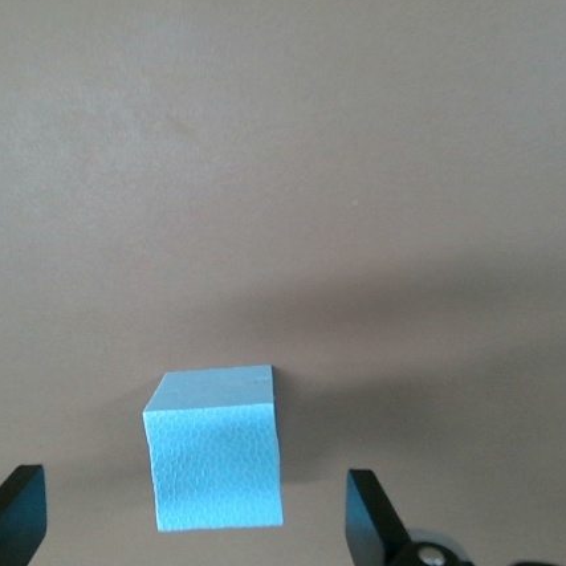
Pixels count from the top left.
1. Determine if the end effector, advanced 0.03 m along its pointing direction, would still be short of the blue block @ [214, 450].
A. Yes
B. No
A.
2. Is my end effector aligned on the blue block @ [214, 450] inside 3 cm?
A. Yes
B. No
A.
